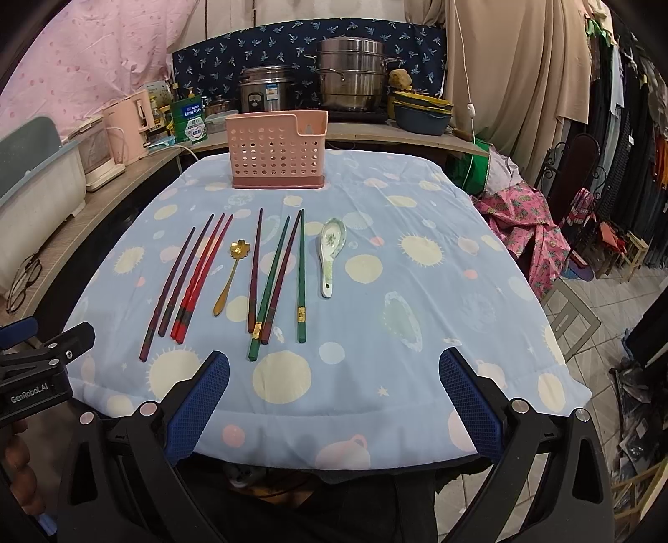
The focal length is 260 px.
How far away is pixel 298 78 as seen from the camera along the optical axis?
100.7cm

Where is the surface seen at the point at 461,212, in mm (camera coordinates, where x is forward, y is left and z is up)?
(431, -235, 128)

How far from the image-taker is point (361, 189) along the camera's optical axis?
1.539 feet

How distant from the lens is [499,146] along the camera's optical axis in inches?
42.41

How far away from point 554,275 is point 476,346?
804mm

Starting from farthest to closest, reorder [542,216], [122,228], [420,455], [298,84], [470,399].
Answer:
[298,84], [542,216], [122,228], [420,455], [470,399]

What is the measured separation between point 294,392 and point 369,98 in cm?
102.5

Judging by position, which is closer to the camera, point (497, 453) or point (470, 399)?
point (497, 453)

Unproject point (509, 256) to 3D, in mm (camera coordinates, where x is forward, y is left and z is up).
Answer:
(353, -283, 40)

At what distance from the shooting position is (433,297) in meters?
0.284

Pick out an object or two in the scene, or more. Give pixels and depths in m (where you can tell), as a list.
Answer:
- stool [572, 318]
- pink perforated utensil holder [278, 155]: 0.422 m
- white ceramic spoon [331, 251]: 0.330 m
- blue sun-patterned cloth [418, 293]: 0.288 m
- gold flower-bowl spoon [230, 276]: 0.299 m

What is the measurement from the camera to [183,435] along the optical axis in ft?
0.211

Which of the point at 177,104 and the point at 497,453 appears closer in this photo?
the point at 497,453

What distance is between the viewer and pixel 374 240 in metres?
0.352

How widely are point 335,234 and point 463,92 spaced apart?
3.899 feet

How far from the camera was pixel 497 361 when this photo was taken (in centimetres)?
22.3

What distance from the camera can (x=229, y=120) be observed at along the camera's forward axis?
1.222ft

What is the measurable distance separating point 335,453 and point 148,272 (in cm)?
32.7
